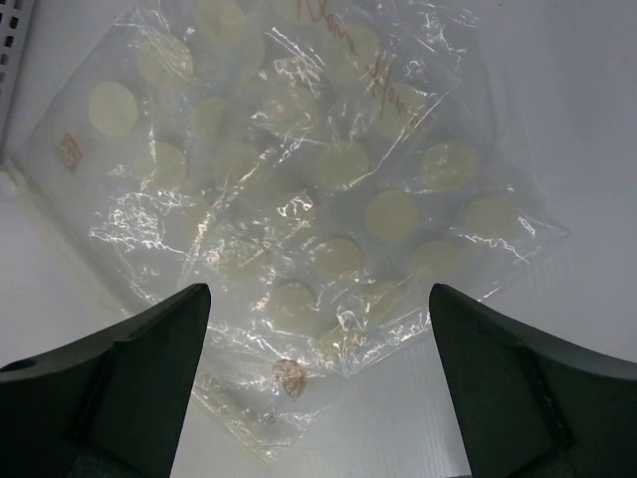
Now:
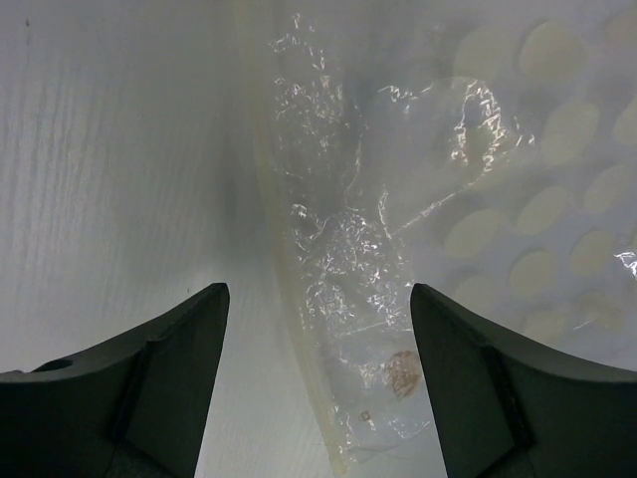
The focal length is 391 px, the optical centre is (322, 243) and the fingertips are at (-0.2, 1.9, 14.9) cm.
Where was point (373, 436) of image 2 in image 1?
[281, 433]
